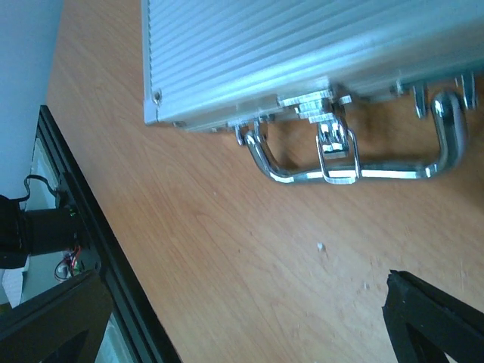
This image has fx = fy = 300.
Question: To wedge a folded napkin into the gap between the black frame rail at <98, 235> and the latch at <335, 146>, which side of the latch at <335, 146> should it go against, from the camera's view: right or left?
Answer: left

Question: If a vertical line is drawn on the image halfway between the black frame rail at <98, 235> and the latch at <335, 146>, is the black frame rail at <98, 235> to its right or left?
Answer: left

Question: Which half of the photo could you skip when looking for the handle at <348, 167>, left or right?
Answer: left

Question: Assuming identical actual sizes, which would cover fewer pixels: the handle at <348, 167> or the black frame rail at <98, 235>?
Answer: the black frame rail

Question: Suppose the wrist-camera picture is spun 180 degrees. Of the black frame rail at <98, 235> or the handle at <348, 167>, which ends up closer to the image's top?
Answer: the black frame rail

